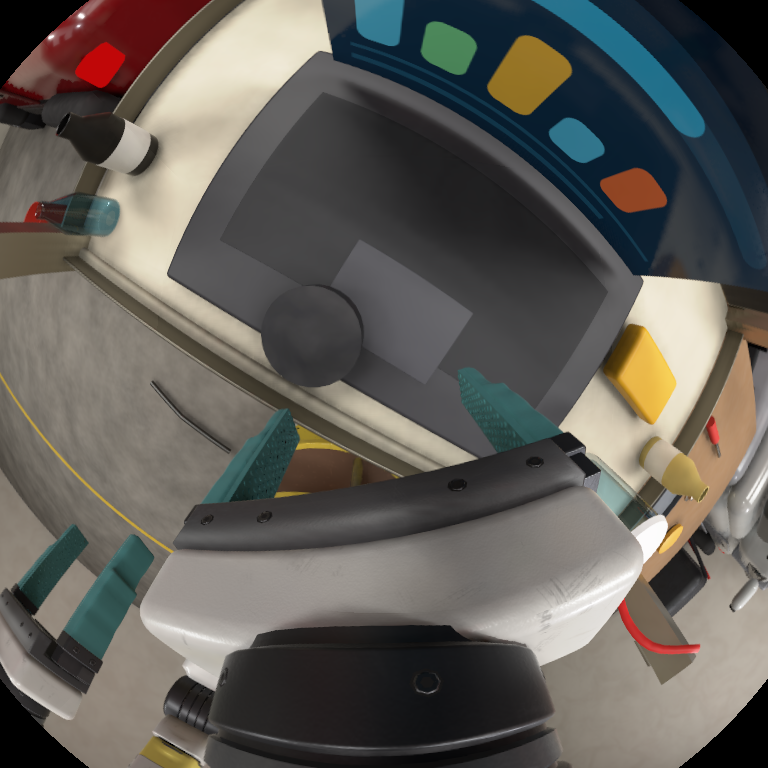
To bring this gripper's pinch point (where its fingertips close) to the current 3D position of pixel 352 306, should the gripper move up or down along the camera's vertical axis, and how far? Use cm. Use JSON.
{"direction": "up", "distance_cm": 7.6}

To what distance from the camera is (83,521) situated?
154.4cm

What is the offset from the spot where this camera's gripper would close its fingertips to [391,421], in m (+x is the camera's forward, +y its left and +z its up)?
(0.122, -0.013, -0.025)

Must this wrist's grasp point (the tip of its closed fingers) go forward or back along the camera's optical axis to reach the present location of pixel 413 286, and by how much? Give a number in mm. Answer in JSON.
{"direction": "forward", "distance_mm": 56}

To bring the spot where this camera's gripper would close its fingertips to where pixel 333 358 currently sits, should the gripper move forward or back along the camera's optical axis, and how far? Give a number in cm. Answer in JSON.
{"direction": "forward", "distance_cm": 4.5}

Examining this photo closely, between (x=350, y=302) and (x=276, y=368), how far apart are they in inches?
3.31

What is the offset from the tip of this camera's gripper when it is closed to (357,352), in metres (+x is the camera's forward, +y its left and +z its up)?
(0.048, 0.016, 0.040)

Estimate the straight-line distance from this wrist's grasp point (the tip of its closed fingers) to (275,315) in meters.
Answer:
0.11

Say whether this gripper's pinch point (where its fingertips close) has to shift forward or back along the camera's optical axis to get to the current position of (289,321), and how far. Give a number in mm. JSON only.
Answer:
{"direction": "forward", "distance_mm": 33}

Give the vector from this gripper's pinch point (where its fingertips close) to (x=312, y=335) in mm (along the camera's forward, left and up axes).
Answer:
(31, 49, 51)

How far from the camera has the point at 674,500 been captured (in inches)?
16.04

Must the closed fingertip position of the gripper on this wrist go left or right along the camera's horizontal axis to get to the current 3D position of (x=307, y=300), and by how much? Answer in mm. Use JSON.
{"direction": "left", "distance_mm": 54}

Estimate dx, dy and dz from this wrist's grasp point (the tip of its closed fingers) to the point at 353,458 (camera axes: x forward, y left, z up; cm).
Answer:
(58.4, 7.7, -18.7)

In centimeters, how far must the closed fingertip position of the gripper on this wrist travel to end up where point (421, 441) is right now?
14.7

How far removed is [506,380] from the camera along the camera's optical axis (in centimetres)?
27.2

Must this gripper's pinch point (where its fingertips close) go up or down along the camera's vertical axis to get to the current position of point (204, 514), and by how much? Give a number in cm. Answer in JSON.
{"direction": "down", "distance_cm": 2.5}

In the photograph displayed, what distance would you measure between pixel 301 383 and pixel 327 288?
8.3cm

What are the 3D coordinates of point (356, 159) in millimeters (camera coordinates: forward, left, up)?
(203, 24, 198)

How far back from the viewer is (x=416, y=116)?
0.19 metres

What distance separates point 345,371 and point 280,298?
0.08 metres
